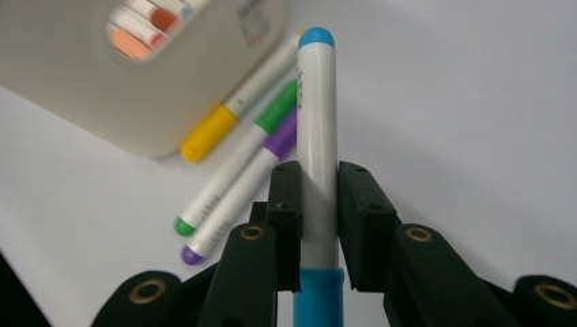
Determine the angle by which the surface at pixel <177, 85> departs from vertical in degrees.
2 deg
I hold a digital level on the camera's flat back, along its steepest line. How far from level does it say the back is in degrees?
21 deg
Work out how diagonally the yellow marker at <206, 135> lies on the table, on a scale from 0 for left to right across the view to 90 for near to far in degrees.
50 deg
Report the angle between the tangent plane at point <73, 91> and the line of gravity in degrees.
4 deg
